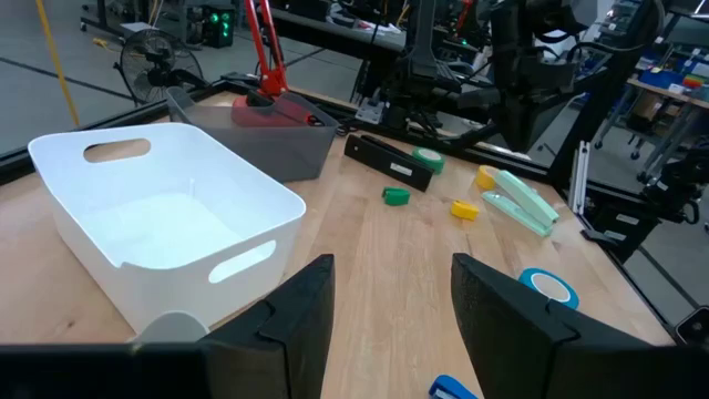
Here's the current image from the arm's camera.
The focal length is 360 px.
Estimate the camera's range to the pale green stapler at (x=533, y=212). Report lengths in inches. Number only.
22
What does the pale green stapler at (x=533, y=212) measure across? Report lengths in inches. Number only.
2
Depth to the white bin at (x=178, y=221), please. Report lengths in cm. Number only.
37
